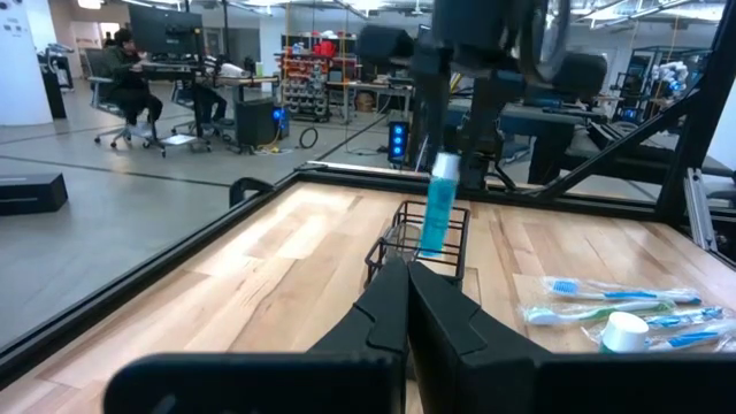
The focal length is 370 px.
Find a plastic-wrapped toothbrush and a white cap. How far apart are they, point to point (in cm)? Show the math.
Plastic-wrapped toothbrush: at (570, 288), depth ~ 47.6 cm
White cap: at (627, 328), depth ~ 25.8 cm
Offset across the image ~ 7.9 cm
Depth offset = 47.6 - 25.8 = 21.8 cm
Distance = sqrt(offset across the image**2 + depth offset**2) = sqrt(7.9**2 + 21.8**2) = 23.2 cm
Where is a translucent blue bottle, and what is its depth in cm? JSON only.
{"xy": [445, 174], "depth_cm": 30.7}
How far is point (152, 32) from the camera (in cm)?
341.3
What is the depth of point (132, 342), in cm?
34.1
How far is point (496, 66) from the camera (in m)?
0.272
